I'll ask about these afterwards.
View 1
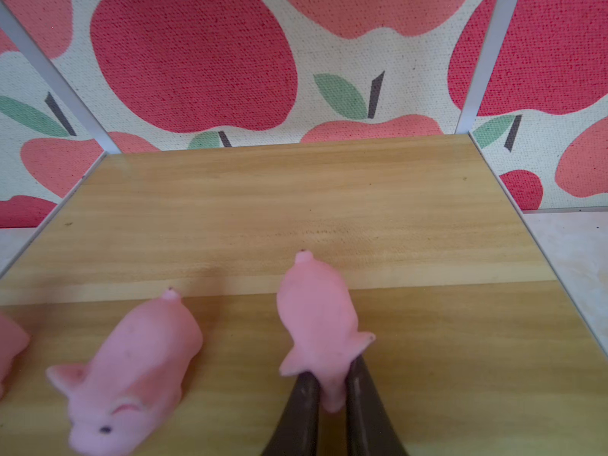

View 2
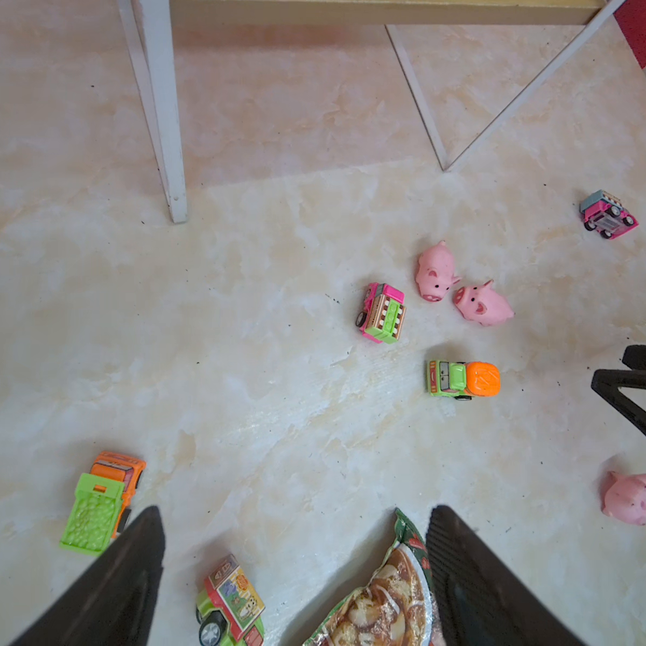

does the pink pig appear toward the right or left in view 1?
Left
